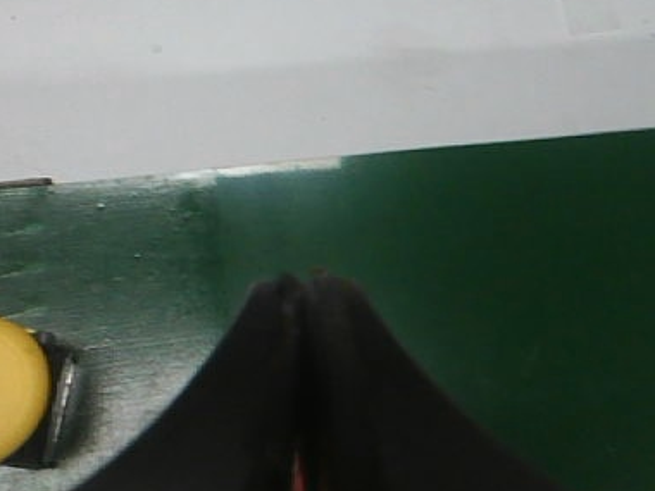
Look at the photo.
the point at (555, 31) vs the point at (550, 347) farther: point at (555, 31)
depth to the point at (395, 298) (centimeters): 32
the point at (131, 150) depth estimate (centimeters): 38
